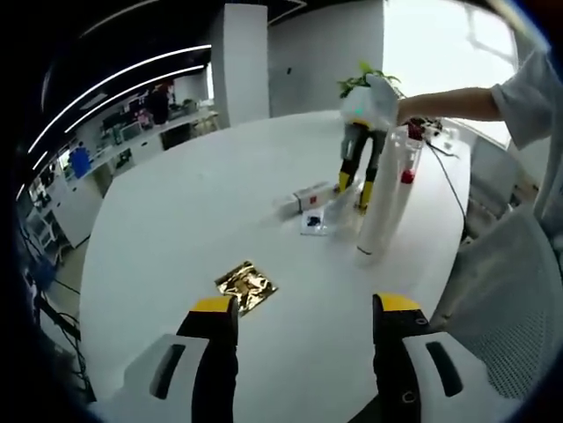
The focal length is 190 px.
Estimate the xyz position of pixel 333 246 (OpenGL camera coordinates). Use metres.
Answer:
(0.052, -0.044, -0.280)

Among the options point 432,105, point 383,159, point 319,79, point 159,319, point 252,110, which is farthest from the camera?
point 252,110

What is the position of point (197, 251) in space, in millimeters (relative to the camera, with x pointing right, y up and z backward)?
(-169, -57, -271)

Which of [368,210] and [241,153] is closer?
[368,210]

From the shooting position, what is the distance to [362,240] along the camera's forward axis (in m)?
0.219

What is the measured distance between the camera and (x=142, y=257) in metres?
0.252

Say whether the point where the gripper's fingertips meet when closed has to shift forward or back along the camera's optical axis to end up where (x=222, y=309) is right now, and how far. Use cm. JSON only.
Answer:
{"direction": "back", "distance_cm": 3.5}

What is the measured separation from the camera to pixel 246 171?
48.0cm

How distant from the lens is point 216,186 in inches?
16.83

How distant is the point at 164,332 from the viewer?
0.161 m

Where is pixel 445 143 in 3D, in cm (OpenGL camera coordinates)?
(93.5, 47.3, -85.2)

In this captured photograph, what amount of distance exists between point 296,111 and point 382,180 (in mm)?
3080

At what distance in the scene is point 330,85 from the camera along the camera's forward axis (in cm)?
214.5

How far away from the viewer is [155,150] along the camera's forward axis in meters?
1.541

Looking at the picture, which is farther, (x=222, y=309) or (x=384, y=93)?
(x=384, y=93)

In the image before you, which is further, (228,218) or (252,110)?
(252,110)

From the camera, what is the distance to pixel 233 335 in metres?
0.077

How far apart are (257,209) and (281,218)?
2.25 inches

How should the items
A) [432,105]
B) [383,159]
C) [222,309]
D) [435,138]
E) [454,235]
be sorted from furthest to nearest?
[435,138], [454,235], [432,105], [383,159], [222,309]

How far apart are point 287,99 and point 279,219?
10.015 feet

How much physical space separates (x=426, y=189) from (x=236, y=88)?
2632 millimetres

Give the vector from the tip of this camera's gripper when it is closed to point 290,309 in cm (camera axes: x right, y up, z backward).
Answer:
(-0.8, -6.1, -8.1)

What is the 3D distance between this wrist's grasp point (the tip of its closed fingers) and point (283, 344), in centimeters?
10.3

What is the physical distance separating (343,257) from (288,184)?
224mm

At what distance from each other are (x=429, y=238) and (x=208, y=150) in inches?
30.52

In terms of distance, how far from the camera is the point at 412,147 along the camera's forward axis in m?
0.174

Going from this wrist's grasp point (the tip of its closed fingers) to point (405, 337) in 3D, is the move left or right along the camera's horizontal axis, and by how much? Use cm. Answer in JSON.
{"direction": "right", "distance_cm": 4.9}
